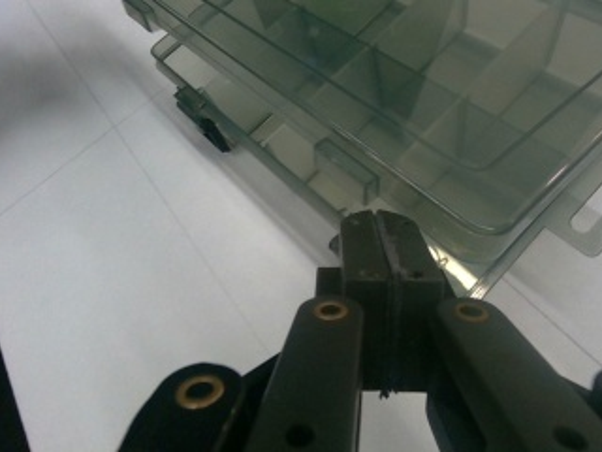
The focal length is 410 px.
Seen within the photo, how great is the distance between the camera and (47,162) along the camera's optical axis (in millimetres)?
270

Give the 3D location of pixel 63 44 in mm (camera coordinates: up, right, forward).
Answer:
(135, -176, 319)

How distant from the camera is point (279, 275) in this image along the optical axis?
0.615ft

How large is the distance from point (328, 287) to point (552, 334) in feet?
0.349

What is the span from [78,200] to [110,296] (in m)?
0.069

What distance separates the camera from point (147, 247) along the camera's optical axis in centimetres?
21.8

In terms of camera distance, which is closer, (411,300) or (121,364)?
(411,300)

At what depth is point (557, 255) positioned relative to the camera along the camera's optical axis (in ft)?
0.500

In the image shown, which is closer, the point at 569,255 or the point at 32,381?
the point at 569,255

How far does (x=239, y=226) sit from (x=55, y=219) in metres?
0.118

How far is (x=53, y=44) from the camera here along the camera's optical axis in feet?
1.060

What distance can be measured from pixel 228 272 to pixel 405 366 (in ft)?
0.427

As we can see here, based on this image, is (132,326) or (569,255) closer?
(569,255)

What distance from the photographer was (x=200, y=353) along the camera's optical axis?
18.5cm

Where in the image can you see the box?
[429, 85]

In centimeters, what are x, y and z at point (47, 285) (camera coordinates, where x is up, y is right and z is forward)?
(-3.1, -13.3, 22.8)

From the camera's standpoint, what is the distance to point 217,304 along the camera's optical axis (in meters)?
0.192

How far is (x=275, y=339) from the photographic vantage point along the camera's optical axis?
17.6 cm
